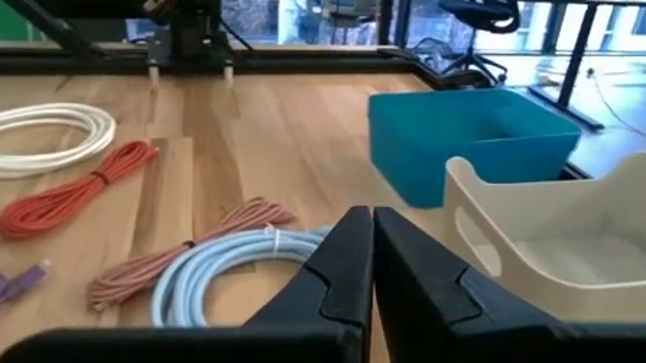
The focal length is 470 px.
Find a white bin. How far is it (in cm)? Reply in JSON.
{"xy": [636, 245], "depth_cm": 37.8}
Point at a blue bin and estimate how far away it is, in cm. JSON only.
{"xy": [486, 126], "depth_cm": 54.7}
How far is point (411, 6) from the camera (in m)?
3.483
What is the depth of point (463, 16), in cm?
308.0
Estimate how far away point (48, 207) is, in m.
0.364
